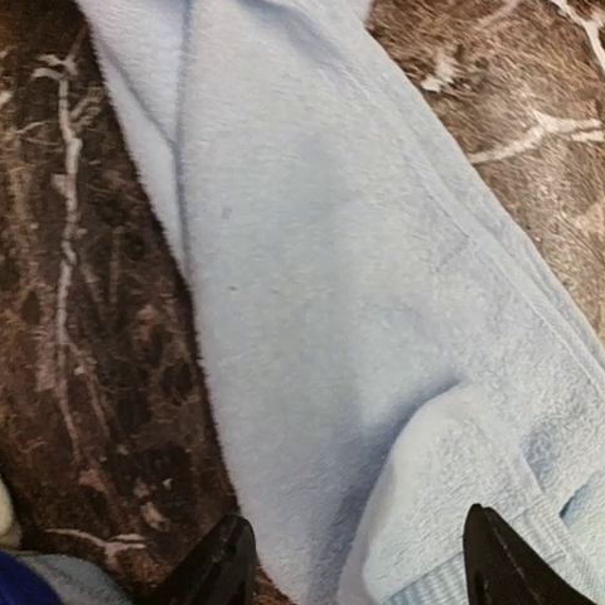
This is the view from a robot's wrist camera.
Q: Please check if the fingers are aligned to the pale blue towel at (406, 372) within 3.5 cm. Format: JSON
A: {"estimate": true}
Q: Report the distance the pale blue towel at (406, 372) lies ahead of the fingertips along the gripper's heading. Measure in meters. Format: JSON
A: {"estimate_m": 0.059}
